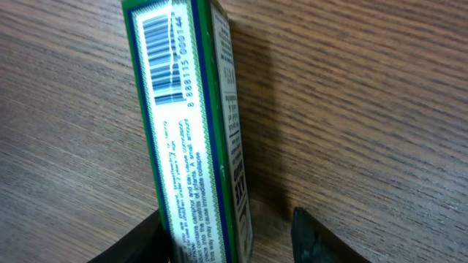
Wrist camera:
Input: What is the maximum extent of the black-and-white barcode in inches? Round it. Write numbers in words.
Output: One inch.
